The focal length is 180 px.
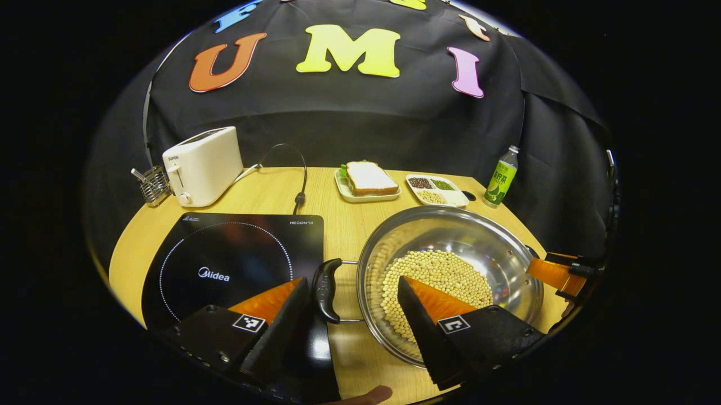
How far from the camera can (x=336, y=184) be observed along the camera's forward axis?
472 millimetres

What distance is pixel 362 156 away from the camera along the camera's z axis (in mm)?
661

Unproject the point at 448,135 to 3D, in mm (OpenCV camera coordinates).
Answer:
(381, -331, 639)

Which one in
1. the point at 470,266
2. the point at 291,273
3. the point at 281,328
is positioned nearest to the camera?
the point at 281,328

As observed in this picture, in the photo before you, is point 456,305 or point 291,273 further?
point 291,273

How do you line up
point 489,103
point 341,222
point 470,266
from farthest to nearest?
point 489,103 > point 341,222 > point 470,266

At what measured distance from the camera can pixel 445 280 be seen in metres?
0.230

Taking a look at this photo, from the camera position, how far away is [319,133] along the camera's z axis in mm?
585

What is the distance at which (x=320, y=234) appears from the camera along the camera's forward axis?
0.244m

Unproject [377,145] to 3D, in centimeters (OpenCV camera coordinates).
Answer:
(7.1, -25.2, 64.2)

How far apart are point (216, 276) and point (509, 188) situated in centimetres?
121.8

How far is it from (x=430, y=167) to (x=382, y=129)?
0.286m

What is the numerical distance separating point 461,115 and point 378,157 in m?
0.433

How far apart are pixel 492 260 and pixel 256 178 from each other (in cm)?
61.8

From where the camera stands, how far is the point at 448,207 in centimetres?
27.0

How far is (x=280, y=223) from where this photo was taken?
24.9cm

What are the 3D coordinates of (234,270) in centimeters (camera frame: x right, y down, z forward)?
(-14.7, 8.9, 16.3)

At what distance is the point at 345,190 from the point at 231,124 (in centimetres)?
54.0

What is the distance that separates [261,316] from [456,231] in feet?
0.979

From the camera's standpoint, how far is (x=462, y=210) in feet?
0.865

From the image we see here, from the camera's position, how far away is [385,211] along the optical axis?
0.388 m

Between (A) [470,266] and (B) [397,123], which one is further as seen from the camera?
(B) [397,123]

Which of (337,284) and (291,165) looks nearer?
(337,284)
